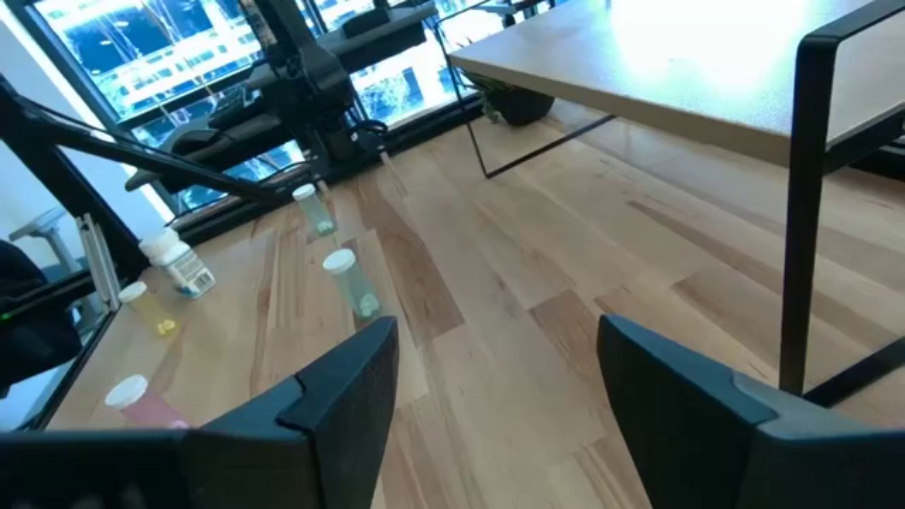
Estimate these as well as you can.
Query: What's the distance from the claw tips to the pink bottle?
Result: 332 millimetres.
